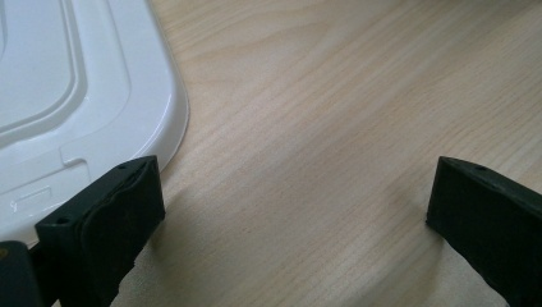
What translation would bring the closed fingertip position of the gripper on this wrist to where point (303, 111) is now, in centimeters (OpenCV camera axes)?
(0.4, -2.5, 0.4)

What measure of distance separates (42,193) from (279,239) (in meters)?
0.079

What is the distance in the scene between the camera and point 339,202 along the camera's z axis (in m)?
0.100

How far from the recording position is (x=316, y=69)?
0.418ft

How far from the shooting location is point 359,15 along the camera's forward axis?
143mm

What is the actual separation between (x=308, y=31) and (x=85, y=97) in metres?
0.105

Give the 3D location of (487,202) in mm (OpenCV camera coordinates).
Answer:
(53, 12, 67)

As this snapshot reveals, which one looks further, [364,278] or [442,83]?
[442,83]

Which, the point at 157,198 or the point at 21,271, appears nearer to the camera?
the point at 21,271

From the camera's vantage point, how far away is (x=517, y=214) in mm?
61

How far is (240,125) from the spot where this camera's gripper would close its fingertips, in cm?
2.9

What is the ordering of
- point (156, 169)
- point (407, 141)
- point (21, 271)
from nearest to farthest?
point (21, 271), point (156, 169), point (407, 141)

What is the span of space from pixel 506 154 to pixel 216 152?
115 millimetres

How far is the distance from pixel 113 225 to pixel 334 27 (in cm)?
13.0

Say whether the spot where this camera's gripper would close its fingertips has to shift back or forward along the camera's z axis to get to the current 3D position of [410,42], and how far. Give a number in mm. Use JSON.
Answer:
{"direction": "forward", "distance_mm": 22}

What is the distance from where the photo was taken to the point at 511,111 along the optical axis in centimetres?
11.8

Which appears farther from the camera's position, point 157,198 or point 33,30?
point 33,30

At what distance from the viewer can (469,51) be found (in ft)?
0.435

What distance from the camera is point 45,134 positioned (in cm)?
10.5

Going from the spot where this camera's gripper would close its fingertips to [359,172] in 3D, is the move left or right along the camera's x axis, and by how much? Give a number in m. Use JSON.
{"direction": "right", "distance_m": 0.024}

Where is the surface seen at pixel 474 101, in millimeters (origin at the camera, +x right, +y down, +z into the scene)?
(89, -23, 120)

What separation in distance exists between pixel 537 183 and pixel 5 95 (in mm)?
207

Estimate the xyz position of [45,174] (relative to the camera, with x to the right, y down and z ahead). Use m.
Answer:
(-0.076, 0.007, 0.093)

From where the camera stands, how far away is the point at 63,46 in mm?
120

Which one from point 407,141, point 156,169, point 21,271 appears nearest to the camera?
point 21,271

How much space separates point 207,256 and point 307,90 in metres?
0.078

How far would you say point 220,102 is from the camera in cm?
11.9
